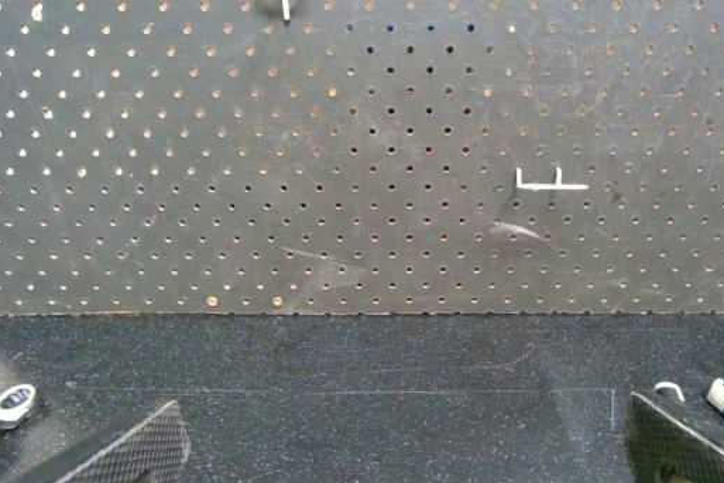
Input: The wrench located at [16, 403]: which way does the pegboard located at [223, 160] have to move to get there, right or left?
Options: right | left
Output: left
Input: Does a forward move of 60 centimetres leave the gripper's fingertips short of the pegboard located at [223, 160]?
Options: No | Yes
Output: No
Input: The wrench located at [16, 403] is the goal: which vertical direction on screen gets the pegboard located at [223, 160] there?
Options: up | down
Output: down
